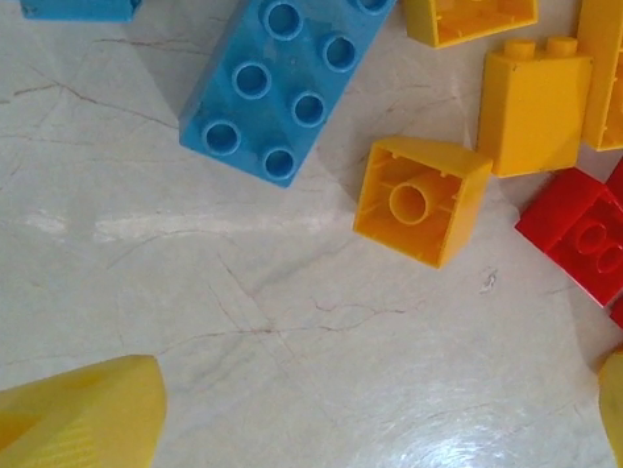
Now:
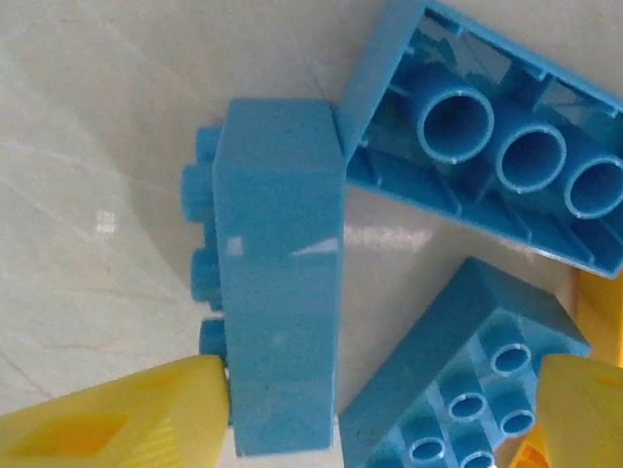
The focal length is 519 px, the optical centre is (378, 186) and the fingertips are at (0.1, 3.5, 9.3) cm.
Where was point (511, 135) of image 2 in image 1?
out of view
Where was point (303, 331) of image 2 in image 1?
out of view
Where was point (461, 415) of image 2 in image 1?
[280, 31]
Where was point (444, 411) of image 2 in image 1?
[261, 30]
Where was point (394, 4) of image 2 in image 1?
out of view
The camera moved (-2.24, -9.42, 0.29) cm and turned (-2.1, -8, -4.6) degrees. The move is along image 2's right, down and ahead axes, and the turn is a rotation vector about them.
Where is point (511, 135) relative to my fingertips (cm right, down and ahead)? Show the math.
Match in image 1: out of view, so can't triangulate
Depth ≈ 8.7 cm
Right of the camera = (x − centre x) × depth / focal length = (511 − 378) × 8.7 / 519 = 2.2 cm
Down from the camera = (y − centre y) × depth / focal length = (135 − 186) × 8.7 / 519 = -0.9 cm
Offset = (right, down, depth) − fingertips = (2.2, -0.9, 8.7) − (0.1, 3.5, 9.3) = (2.1, -4.4, -0.6) cm
Would the fingertips close on that exact spot? no
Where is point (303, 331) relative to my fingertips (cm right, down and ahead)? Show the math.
Match in image 1: out of view, so can't triangulate
Depth ≈ 8.8 cm
Right of the camera = (x − centre x) × depth / focal length = (303 − 378) × 8.8 / 519 = -1.3 cm
Down from the camera = (y − centre y) × depth / focal length = (331 − 186) × 8.8 / 519 = 2.5 cm
Offset = (right, down, depth) − fingertips = (-1.3, 2.5, 8.8) − (0.1, 3.5, 9.3) = (-1.4, -1.0, -0.5) cm
Would the fingertips close on that exact spot? maybe
